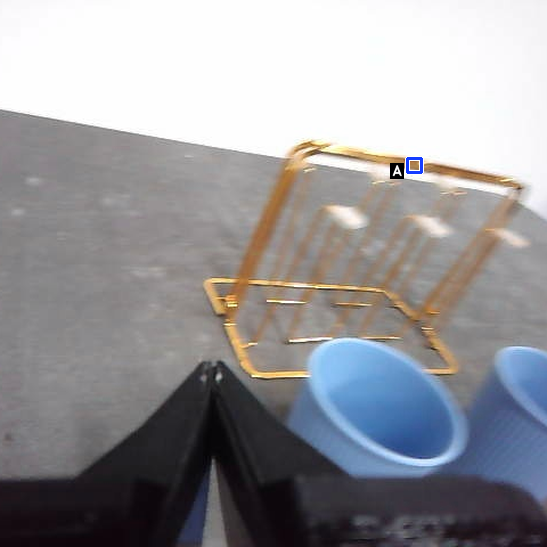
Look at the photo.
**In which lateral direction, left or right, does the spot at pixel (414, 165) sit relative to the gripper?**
right

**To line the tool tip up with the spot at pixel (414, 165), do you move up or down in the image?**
up

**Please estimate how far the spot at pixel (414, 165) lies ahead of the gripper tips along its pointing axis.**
about 28.9 cm

